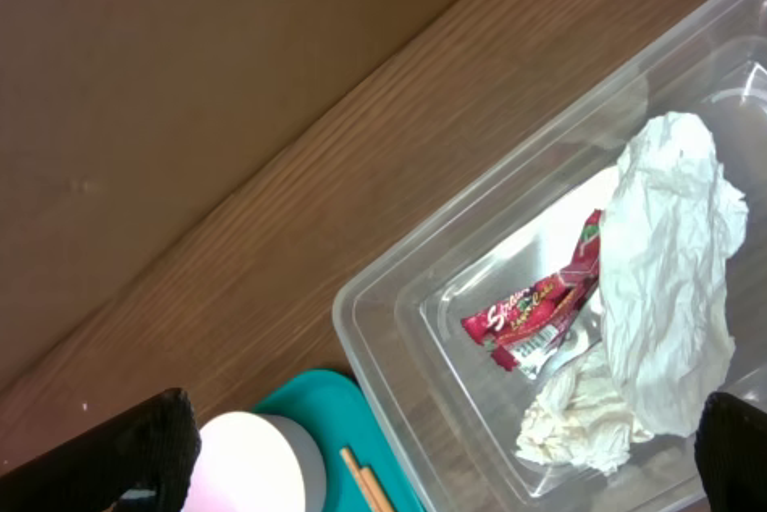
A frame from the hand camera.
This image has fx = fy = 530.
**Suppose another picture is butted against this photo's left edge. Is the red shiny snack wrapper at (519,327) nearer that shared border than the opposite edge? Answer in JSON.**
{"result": "no"}

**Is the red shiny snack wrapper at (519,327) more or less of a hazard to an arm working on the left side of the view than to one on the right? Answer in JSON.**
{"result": "less"}

